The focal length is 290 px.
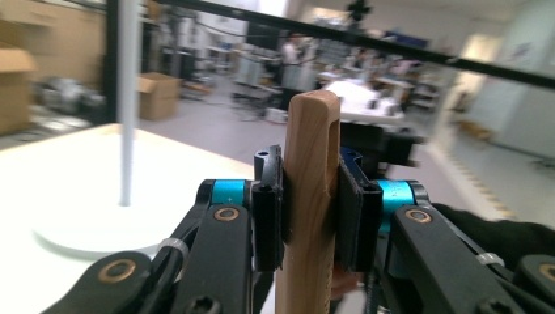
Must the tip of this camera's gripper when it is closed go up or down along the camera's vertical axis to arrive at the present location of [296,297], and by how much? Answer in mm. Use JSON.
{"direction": "down", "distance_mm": 41}

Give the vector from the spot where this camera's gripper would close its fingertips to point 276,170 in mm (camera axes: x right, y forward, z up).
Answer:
(-10, -21, 3)

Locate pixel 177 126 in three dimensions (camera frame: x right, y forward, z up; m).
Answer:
(-0.942, 2.668, 0.290)

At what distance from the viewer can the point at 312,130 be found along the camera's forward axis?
8.5 cm

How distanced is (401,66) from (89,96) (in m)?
4.25

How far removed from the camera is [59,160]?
0.51 meters

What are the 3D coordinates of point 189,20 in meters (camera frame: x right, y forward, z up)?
(-1.071, 3.423, 1.658)

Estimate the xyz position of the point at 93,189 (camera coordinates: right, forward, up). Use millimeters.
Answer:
(-281, 432, -49)

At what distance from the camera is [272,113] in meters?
3.44

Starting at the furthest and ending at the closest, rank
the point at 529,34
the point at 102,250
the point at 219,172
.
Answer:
the point at 529,34
the point at 219,172
the point at 102,250

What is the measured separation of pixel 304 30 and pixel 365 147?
3.316 feet

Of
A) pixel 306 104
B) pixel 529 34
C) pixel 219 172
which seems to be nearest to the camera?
pixel 306 104

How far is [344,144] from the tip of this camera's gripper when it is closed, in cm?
6.1

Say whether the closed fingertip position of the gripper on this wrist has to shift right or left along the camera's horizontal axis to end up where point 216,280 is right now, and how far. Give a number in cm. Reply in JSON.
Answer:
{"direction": "left", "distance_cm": 2.1}

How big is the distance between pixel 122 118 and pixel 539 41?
5.35 metres

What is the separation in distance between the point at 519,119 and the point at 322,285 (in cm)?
508.0

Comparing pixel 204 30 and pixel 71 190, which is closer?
pixel 71 190

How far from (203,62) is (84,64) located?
143.5 cm

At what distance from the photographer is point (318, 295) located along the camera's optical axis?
97 millimetres

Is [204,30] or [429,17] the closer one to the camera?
[204,30]

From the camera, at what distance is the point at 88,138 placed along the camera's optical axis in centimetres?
61.5

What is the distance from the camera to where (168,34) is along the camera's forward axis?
3292 millimetres

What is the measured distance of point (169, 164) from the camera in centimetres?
58.4

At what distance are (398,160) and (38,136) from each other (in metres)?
2.35

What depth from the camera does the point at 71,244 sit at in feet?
1.07

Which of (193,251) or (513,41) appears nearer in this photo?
(193,251)

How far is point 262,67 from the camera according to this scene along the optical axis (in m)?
3.79
